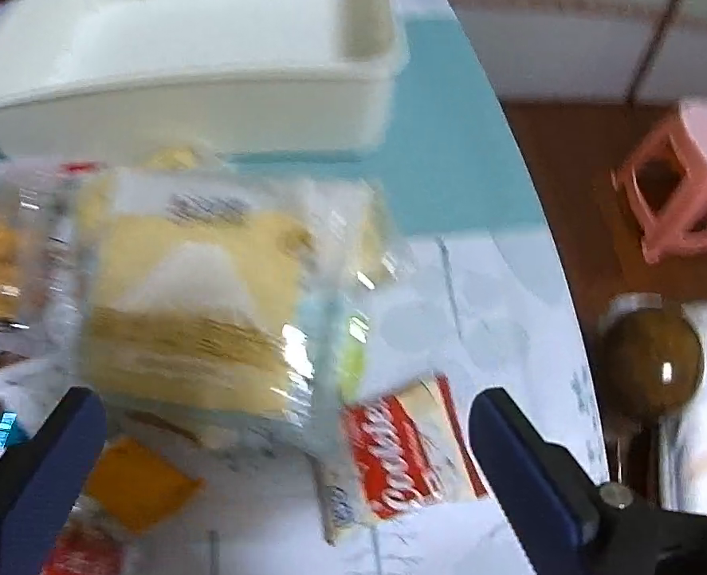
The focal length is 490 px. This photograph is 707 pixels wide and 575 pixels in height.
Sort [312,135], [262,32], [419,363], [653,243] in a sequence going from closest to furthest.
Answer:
[419,363], [312,135], [262,32], [653,243]

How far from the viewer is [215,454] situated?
23.7 cm

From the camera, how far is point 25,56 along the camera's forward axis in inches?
12.13

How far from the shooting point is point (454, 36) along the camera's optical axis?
1.230 feet

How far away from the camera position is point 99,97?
240 millimetres

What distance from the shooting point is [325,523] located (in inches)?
8.82

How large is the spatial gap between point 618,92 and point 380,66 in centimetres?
132.6

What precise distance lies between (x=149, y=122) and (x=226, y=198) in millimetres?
99

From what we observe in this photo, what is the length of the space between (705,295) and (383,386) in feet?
3.792

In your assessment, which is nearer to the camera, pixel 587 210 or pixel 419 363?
pixel 419 363

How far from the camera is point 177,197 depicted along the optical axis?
224 millimetres

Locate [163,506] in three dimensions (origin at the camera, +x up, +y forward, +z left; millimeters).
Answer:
(-107, 204, 87)

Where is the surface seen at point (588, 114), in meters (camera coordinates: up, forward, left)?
(0.475, 1.221, -0.690)

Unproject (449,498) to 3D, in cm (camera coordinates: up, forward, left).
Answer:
(-10.3, 22.2, -4.9)

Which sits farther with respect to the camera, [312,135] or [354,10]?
[354,10]

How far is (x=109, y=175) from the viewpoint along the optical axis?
0.274 m

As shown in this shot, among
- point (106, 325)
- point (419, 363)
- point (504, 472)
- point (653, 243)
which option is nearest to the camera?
point (504, 472)

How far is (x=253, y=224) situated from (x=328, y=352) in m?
0.066

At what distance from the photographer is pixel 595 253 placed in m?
1.043

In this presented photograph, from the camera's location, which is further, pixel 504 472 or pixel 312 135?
pixel 312 135

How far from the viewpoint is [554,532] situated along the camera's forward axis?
0.074m

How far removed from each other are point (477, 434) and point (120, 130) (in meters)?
0.274

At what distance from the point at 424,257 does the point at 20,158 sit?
29.6 cm
